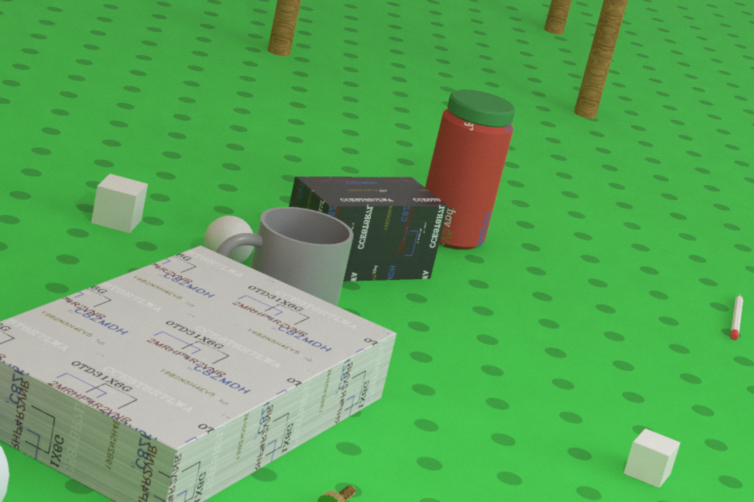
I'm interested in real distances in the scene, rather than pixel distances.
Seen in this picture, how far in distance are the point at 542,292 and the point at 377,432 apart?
36.9 centimetres

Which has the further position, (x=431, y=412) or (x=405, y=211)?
(x=405, y=211)

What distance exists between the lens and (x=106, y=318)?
4.280 ft

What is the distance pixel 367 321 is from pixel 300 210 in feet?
0.541

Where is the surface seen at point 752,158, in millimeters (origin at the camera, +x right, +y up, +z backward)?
(454, 111, -2223)

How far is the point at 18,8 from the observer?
2147mm

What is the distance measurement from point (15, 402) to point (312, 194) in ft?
1.443

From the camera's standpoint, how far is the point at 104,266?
1526 mm

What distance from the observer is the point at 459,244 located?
1725 millimetres

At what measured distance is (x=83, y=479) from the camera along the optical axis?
119.9 cm

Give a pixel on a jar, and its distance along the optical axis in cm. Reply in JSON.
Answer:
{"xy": [470, 164], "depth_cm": 169.5}

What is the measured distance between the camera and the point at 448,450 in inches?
53.33

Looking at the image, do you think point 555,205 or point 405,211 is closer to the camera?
point 405,211

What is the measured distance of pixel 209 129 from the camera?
1897 millimetres

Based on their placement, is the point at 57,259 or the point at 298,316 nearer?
the point at 298,316

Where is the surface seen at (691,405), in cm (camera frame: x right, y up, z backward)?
(26.0, -12.8, -152.0)

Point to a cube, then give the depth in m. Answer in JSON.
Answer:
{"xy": [119, 203], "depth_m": 1.594}

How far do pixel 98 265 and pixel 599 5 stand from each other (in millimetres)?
1453

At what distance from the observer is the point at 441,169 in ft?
5.604
